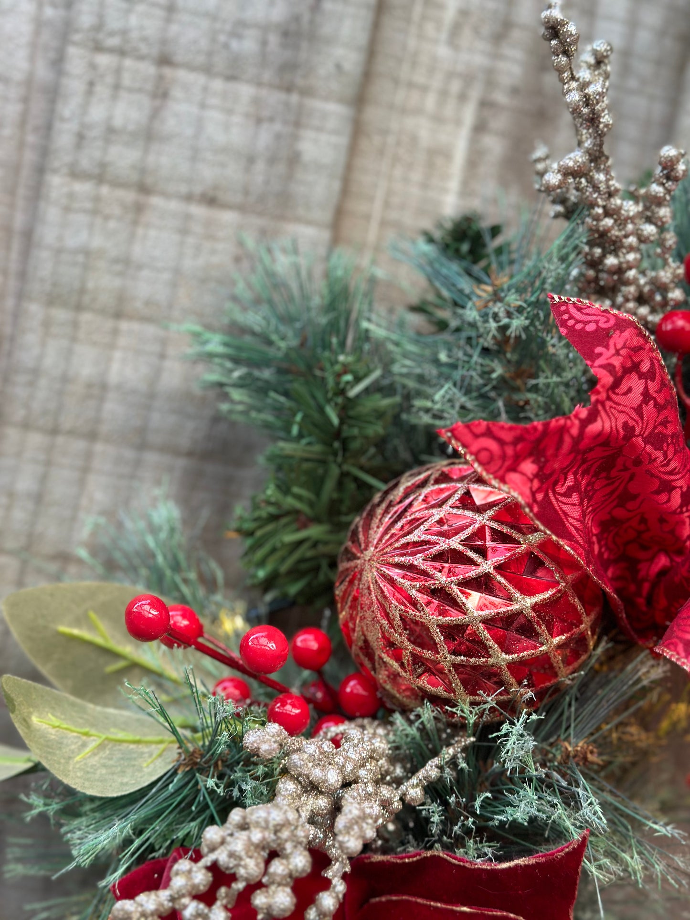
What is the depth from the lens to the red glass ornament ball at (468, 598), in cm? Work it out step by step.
Edge pixels: (335, 593), (602, 593)
Physical span across the view ≈ 12.6 cm
Span in the image = 602 - 335 = 267 px
Focal length ≈ 710 px
Depth = focal length · physical span / span in the image = 710 · 12.6 / 267 = 33.5 cm
